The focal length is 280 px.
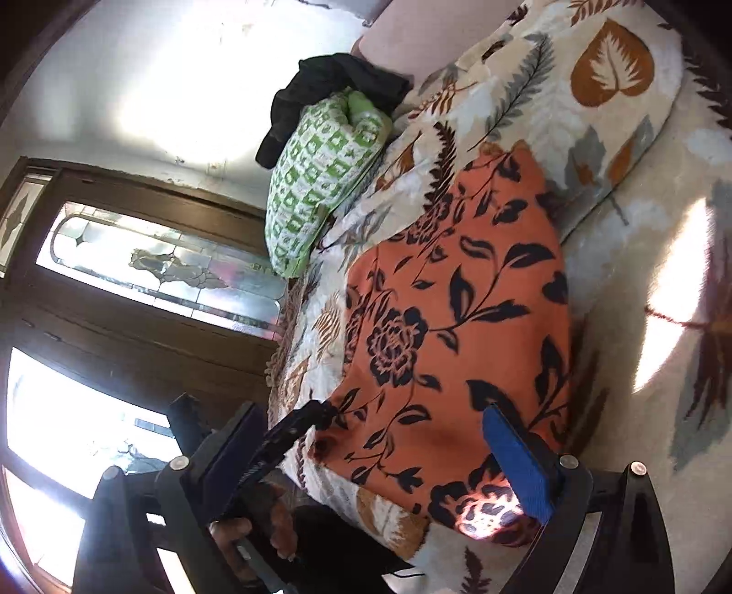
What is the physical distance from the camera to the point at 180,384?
920mm

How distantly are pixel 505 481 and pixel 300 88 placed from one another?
79.1 centimetres

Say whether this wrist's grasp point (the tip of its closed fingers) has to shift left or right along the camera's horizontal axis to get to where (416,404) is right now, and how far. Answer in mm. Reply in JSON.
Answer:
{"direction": "right", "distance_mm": 30}

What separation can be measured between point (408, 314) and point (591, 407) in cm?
15.4

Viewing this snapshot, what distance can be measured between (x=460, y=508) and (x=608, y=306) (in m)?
0.149

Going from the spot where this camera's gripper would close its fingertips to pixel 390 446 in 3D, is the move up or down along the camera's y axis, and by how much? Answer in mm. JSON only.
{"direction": "down", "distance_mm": 59}

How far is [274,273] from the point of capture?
1.243 meters

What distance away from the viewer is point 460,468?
0.465 ft

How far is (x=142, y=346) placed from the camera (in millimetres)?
850

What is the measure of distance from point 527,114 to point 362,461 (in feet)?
1.284

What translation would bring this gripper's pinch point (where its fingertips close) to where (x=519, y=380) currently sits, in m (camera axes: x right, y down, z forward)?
(0.076, -0.006, 0.000)

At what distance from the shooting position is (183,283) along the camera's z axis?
3.318 feet

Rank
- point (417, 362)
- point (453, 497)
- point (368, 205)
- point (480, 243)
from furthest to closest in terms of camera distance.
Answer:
point (368, 205) → point (417, 362) → point (480, 243) → point (453, 497)

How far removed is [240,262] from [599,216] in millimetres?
1293

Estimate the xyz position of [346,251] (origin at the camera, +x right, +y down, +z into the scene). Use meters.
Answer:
(-0.050, -0.140, 0.545)

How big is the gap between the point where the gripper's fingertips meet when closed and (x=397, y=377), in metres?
0.100

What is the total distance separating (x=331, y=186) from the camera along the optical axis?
21.72 inches

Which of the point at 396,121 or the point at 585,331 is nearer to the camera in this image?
the point at 585,331

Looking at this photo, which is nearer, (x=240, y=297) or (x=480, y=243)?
(x=480, y=243)

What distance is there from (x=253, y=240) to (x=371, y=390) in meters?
1.182

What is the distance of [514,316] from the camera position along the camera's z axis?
0.142 m

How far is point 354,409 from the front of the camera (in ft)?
0.858

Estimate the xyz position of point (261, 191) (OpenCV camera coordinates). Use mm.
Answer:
(-549, -656, 1225)

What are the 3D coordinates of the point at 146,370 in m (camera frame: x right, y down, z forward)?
(-0.895, 0.194, 0.844)

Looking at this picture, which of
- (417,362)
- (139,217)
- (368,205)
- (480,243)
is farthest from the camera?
(139,217)

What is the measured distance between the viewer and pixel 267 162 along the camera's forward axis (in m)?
0.639
